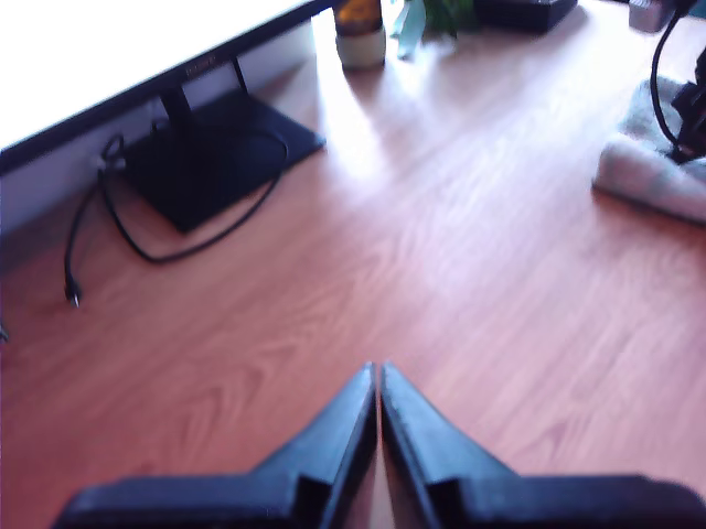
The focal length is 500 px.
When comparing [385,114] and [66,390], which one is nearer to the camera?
[66,390]

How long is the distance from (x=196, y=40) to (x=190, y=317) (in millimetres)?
232

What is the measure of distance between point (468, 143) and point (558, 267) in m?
0.179

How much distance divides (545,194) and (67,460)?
0.421 metres

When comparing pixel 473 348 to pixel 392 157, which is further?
pixel 392 157

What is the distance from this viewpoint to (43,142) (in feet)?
1.232

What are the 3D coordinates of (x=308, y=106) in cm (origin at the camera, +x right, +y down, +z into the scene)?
(-6.2, -19.5, 59.3)

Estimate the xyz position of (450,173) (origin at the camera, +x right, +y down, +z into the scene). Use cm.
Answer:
(8.6, -9.3, 47.8)

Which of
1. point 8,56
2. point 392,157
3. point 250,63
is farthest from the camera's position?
point 250,63

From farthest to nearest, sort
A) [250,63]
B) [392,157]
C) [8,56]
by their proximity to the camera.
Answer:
[250,63], [392,157], [8,56]

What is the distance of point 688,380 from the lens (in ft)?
1.029

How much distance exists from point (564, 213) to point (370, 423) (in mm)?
365

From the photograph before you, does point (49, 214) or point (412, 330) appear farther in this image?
point (49, 214)

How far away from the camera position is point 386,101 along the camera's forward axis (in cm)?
57.9

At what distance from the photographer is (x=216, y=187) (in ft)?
1.626

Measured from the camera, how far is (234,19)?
43.4 centimetres

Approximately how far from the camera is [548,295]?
37.0cm

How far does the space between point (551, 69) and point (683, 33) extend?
0.177 m

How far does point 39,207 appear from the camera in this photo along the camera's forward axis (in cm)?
51.8

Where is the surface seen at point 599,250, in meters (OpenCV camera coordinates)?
(0.187, -0.016, 0.393)

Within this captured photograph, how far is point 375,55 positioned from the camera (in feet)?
2.042

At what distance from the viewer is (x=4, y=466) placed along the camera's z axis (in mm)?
333

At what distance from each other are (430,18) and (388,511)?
59.5cm
